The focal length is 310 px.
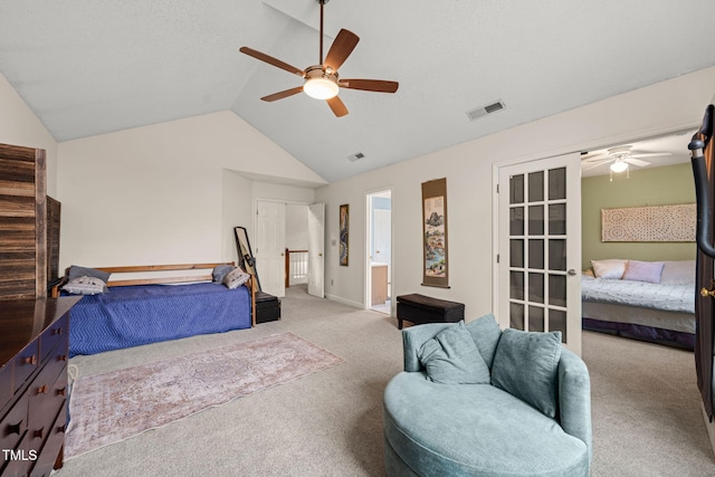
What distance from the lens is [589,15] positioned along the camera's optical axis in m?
2.19

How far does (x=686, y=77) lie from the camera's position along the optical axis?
2.39 metres

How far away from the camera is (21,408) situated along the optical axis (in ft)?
3.31

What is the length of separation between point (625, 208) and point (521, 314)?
3.62m

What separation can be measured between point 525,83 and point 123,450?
13.3ft

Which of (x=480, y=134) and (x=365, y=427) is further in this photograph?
(x=480, y=134)

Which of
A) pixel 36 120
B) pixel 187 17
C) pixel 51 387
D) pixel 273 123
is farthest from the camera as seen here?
pixel 273 123

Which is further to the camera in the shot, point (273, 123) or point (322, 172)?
point (322, 172)

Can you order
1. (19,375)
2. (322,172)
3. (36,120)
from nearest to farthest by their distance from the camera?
(19,375) → (36,120) → (322,172)

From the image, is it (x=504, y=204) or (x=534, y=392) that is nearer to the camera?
(x=534, y=392)

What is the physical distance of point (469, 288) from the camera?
3.85m

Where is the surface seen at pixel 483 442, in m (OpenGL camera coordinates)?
(0.51, -0.83, -1.27)

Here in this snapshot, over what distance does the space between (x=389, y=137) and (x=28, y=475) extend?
4.23 metres

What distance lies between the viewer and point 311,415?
2148 mm

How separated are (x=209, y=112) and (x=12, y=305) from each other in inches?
169

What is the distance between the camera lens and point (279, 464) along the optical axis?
1.68m

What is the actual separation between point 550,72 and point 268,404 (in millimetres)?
3535

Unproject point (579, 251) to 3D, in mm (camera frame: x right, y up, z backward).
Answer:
(2108, -127, -2967)

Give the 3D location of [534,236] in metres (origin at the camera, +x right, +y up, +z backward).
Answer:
(1.87, 0.02, -3.30)

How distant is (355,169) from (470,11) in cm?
326

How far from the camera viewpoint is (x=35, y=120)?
3396 millimetres

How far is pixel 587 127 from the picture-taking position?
2.89 metres

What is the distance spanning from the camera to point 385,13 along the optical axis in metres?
2.56
